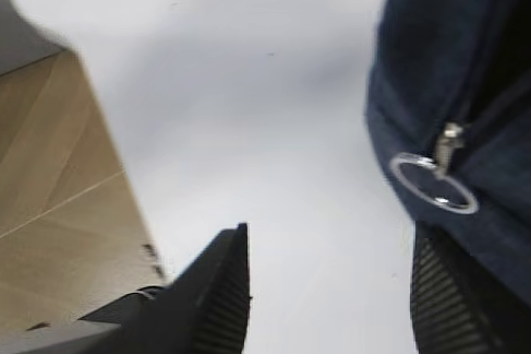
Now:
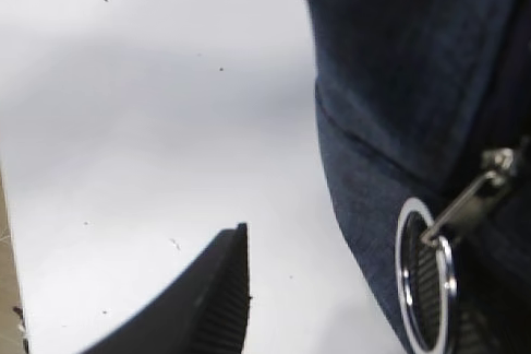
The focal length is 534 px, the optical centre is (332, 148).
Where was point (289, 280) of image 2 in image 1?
[353, 206]
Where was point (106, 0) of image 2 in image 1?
out of view
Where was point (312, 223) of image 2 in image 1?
[367, 164]
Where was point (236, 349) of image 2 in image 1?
on the gripper
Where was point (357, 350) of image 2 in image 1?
[407, 251]
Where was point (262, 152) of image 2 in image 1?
[323, 113]
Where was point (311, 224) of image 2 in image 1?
[366, 165]
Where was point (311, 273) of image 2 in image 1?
[369, 201]
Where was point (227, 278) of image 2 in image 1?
on the gripper
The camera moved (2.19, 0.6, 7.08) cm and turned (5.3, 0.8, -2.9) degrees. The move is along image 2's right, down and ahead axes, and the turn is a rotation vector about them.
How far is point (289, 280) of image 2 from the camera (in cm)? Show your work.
In image 1: (353, 206)
Lens distortion: small
Corrected for the turn = (353, 206) rotated by (-5.3, -0.8, 2.9) degrees = (342, 257)
Parallax in x = 342 − 289 = 53 px
Pixels from centre = 342 − 332 = 10 px
Depth = (focal length × move right − pixels from centre × move ahead) / parallax = (534 × 2.19 − 10 × 7.08) / 53 = (1169.46 − 70.8) / 53 = 1098.66 / 53 = 20.7 cm
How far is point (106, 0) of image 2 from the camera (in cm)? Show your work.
In image 1: out of view, so can't triangulate
Estimated depth ≈ 28.8 cm
